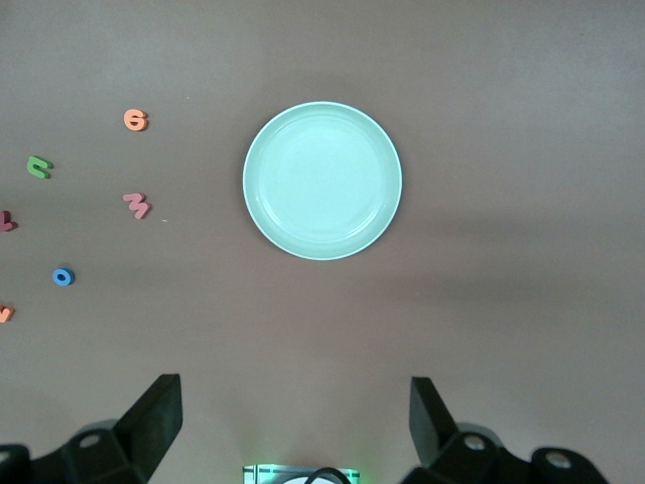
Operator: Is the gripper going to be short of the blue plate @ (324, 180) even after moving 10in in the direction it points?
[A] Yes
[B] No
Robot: [A] Yes
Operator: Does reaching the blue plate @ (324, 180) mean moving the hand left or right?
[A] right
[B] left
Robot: [A] right
